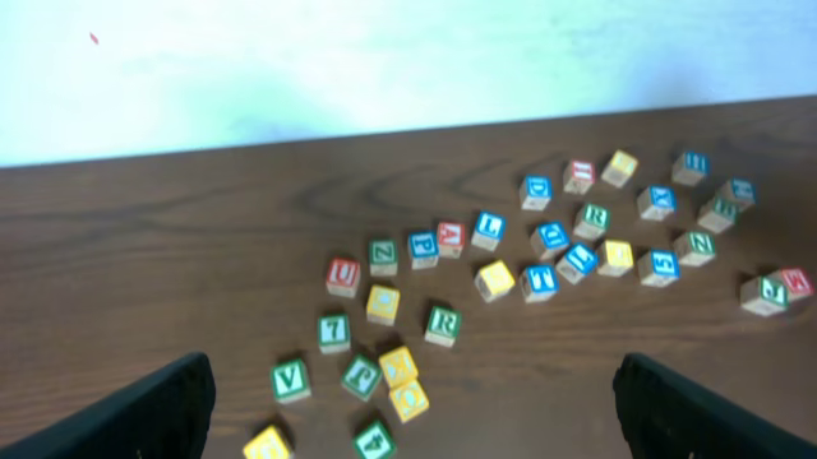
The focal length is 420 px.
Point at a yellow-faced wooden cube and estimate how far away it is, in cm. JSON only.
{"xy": [384, 297], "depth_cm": 43.7}
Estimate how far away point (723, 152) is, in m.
0.611
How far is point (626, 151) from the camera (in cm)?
59.8
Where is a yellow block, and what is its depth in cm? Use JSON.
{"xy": [617, 247], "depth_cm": 48.4}
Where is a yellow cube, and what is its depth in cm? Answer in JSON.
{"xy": [398, 365], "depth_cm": 40.5}
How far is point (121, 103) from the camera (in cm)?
46.7
